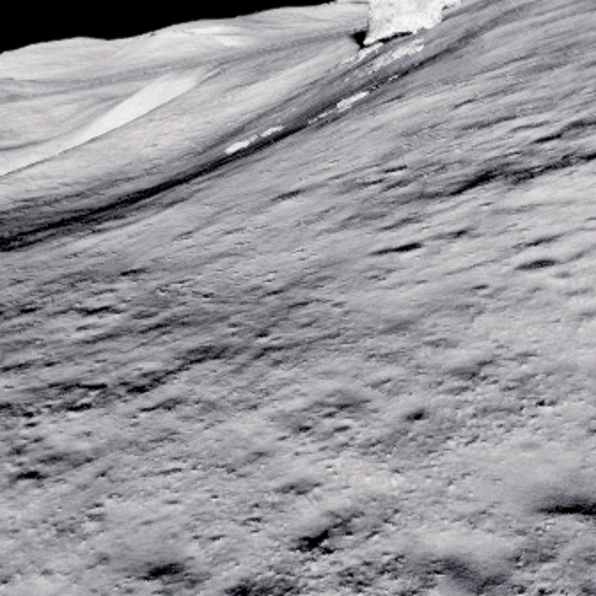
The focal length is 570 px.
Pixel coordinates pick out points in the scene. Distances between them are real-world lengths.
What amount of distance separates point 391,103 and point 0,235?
27.4 meters

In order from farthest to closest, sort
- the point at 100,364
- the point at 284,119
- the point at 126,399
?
the point at 284,119, the point at 100,364, the point at 126,399

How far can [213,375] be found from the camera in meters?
12.6

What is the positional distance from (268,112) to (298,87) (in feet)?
19.7

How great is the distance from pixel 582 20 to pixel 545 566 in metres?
30.8

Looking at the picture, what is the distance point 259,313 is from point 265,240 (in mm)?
4727

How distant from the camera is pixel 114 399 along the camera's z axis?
41.7ft

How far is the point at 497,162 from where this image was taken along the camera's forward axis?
17890 millimetres

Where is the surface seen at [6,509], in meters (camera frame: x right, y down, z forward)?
(-5.43, 3.91, 10.24)

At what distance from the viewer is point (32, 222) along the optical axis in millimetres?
39669

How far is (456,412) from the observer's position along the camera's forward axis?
9.68 metres

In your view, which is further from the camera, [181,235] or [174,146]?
[174,146]

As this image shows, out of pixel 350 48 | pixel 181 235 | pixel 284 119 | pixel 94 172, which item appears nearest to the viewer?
pixel 181 235

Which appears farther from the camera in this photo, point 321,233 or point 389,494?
point 321,233

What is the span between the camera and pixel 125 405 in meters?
12.4

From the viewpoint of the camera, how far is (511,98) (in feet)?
73.3

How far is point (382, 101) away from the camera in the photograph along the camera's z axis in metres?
29.0

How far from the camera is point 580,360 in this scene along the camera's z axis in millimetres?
9952

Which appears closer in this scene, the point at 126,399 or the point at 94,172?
the point at 126,399

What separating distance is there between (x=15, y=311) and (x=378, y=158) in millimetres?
14639

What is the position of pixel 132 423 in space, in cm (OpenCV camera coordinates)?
(-351, 260, 1174)

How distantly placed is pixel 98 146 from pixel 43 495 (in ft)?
200

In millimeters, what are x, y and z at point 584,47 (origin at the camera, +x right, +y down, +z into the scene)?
(12235, -10883, 25236)
